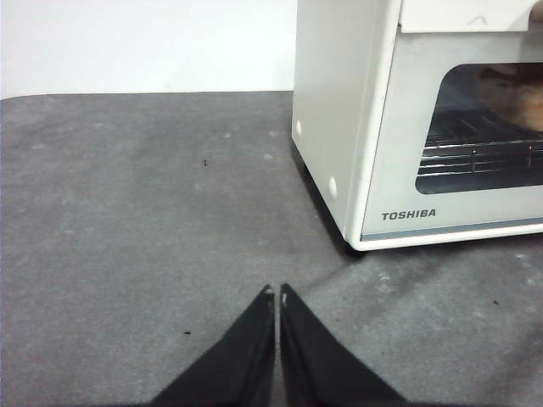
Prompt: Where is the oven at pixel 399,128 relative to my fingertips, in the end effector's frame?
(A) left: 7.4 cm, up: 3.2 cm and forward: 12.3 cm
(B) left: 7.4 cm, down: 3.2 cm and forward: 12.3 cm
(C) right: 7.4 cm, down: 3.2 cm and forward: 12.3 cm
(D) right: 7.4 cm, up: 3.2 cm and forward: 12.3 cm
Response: D

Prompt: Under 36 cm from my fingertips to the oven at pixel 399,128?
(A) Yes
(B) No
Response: A

